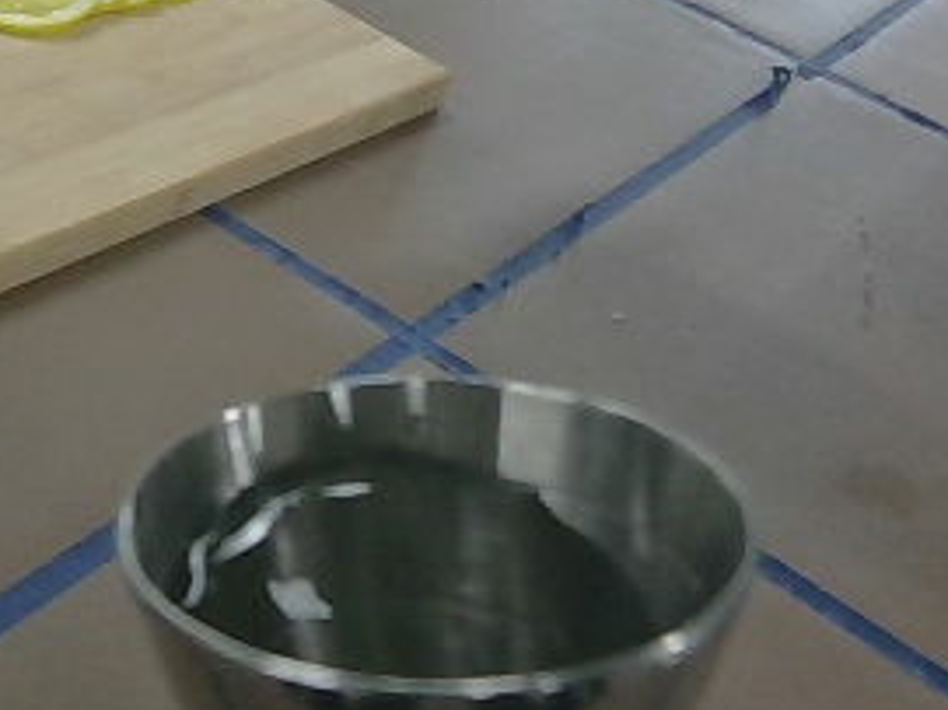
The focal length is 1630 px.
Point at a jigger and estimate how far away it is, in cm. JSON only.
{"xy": [439, 603], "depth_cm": 17.9}
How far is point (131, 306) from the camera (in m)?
0.54
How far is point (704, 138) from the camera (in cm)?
76.2
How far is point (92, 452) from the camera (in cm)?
47.2
